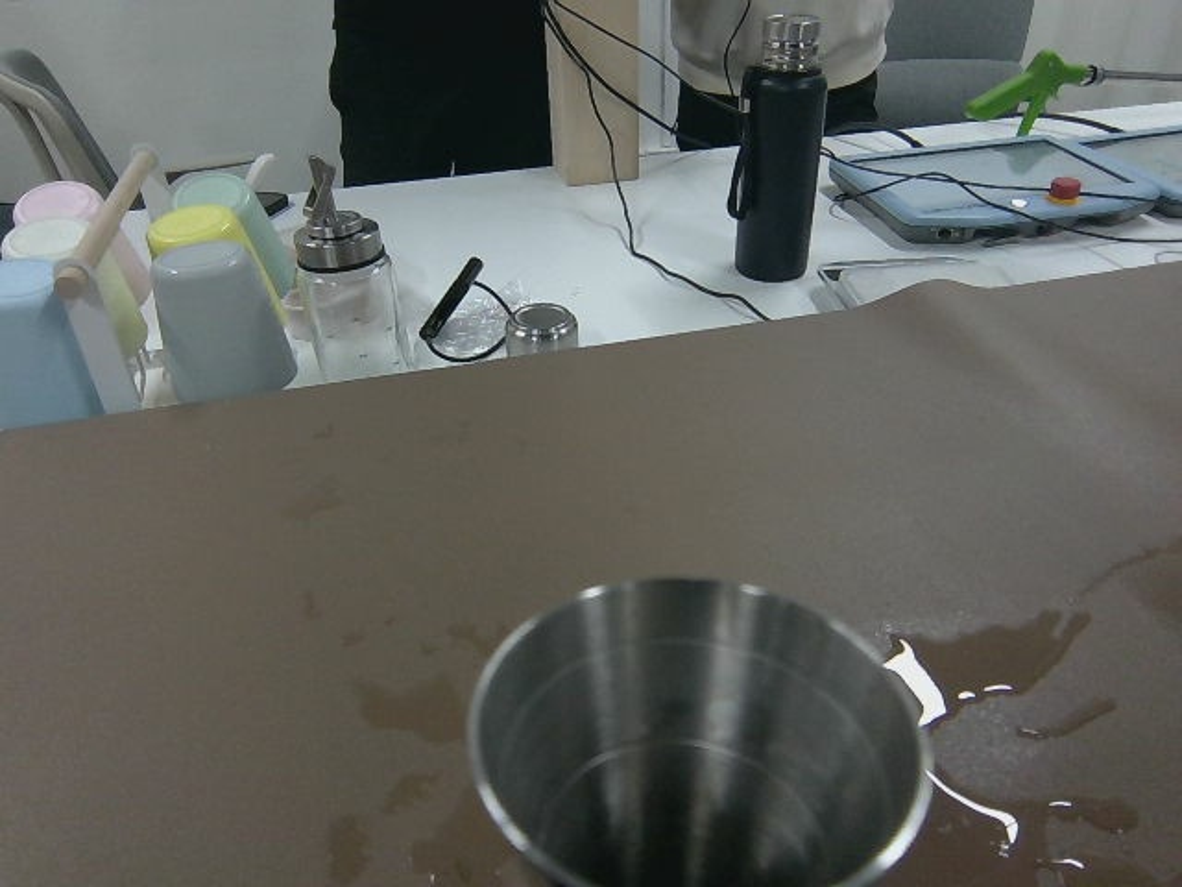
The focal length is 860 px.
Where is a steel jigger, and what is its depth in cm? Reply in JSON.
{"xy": [699, 740], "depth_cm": 20.6}
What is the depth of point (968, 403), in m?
0.45
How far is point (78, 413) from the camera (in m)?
0.50
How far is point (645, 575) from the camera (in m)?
0.35
